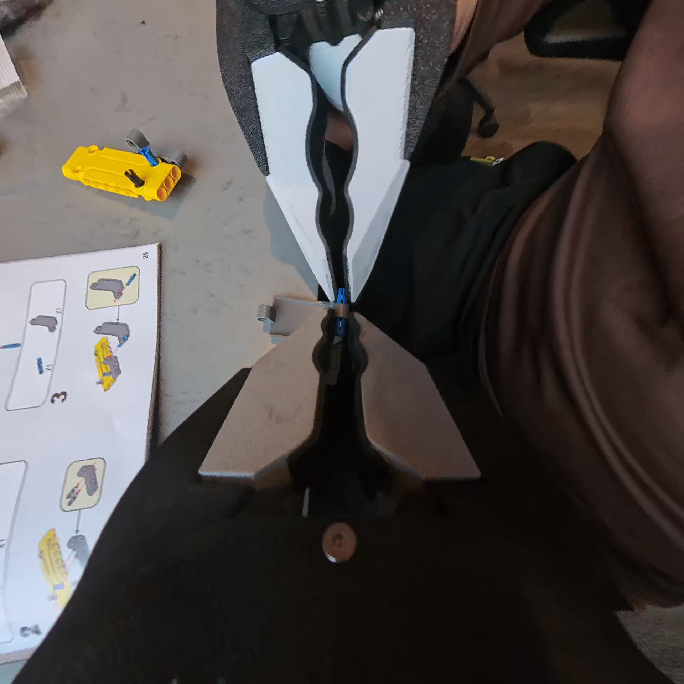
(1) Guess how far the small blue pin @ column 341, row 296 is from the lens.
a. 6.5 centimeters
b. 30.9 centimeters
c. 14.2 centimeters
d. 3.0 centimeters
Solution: c
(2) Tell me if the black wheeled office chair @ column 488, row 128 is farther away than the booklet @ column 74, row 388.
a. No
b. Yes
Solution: b
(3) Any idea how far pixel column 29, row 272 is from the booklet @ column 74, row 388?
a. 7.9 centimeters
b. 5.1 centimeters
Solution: a
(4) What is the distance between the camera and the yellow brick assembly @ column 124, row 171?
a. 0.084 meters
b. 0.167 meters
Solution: b
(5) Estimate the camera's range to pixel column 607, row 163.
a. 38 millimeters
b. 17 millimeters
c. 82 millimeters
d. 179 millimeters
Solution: d
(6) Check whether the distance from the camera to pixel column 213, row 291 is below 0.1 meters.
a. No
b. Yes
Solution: a
